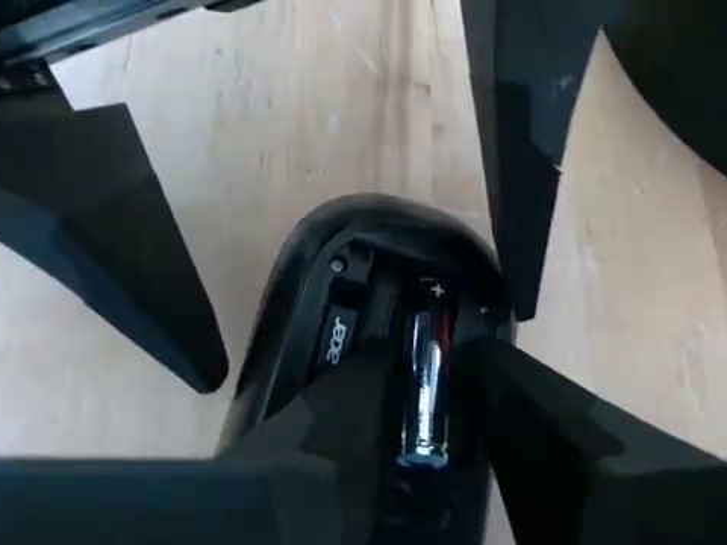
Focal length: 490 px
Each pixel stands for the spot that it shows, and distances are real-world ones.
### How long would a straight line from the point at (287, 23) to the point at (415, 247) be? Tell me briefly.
About 11.0 cm apart.

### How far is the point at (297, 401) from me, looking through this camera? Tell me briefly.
It's about 7.1 cm away.

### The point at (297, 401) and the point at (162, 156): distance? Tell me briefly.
About 10.4 cm.

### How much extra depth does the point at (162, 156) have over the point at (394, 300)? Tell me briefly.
My estimate is 5.0 cm.

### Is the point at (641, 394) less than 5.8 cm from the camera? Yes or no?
no

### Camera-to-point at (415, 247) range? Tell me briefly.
About 9.7 cm.

